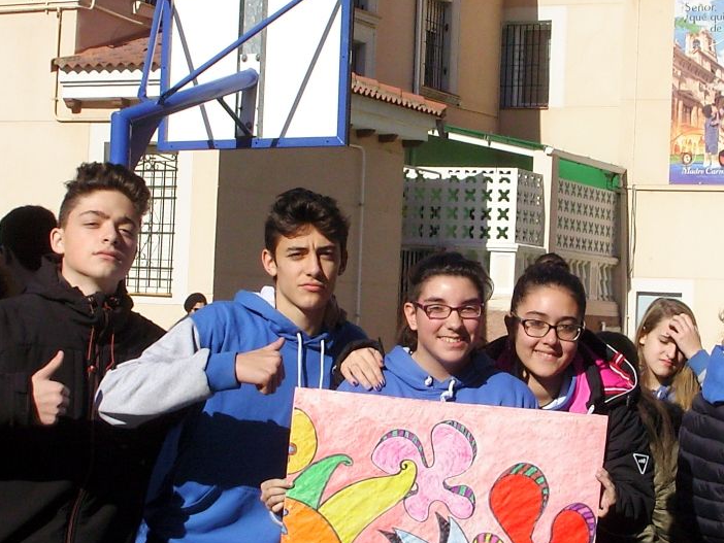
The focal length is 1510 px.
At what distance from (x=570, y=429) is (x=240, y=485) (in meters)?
0.96

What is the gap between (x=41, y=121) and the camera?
63.4ft

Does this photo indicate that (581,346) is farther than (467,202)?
No

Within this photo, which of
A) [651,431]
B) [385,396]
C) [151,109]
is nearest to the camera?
[385,396]

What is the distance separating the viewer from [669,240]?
27361 mm

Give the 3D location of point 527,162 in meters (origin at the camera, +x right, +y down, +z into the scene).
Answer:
(2.78, -1.83, 25.14)

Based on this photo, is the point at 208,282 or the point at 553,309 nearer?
the point at 553,309

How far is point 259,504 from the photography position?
4249 mm

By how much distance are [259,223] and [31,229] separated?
13.6m

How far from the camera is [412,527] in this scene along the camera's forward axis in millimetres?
3935

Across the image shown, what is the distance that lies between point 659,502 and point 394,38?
21.4m

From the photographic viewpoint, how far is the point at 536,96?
96.5 ft

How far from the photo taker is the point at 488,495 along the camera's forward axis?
3930mm

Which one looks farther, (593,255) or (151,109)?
(593,255)

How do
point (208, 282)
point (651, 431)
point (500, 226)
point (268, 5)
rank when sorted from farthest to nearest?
point (500, 226) > point (208, 282) > point (268, 5) > point (651, 431)

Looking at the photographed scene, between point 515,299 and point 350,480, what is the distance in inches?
37.6

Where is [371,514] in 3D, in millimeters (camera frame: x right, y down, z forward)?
(26, 638, 3952)

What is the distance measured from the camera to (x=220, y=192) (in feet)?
61.0

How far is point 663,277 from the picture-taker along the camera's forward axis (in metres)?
27.4

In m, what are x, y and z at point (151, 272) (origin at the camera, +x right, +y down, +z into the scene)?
(-2.62, 0.01, 19.01)

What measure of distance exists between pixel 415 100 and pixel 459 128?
4.19 m

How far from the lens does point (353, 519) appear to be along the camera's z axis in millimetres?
3949

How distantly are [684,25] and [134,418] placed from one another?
24.7 meters
